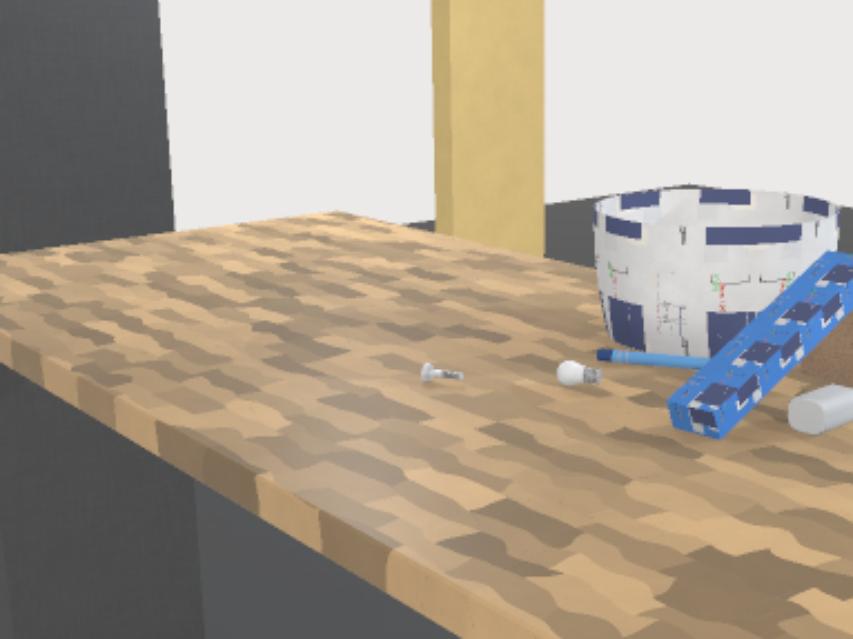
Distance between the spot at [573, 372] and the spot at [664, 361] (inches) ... 3.7 inches
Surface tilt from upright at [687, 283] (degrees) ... 5°
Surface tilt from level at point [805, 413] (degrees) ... 89°
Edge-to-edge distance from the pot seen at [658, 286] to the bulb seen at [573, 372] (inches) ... 4.0 inches
